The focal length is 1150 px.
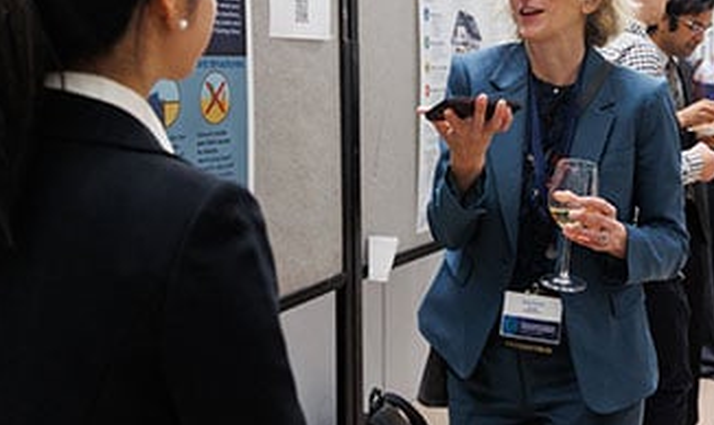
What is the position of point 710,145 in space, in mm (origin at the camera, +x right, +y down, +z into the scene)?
(1086, -206, 3455)

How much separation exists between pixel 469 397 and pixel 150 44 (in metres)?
1.18

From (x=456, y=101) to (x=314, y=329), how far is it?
1689 mm

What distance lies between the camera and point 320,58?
270 cm

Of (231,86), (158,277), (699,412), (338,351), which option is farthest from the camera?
(699,412)

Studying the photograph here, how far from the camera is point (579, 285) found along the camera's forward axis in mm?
1983

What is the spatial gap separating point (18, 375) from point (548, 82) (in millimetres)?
1325

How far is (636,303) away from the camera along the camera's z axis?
208cm

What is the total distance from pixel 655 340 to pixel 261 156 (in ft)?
3.77

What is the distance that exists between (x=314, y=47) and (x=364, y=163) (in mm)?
490

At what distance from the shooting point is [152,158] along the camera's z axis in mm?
1054

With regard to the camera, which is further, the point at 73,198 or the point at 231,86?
the point at 231,86

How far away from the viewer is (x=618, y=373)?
199 cm

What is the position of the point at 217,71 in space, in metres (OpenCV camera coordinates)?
(-0.28, -0.28, 2.35)

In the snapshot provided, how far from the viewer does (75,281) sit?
1025 millimetres

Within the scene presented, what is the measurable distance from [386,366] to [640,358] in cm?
194

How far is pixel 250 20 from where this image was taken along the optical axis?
95.9 inches

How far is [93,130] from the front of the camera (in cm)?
106

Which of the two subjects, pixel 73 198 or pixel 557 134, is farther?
pixel 557 134

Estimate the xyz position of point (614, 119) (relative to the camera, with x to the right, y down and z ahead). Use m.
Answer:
(0.46, -0.17, 2.04)

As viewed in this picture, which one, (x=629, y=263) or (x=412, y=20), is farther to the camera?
(x=412, y=20)

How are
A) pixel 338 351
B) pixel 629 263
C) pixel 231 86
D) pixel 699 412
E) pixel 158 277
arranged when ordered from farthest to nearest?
pixel 699 412, pixel 338 351, pixel 231 86, pixel 629 263, pixel 158 277

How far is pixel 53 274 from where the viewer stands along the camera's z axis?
1034mm
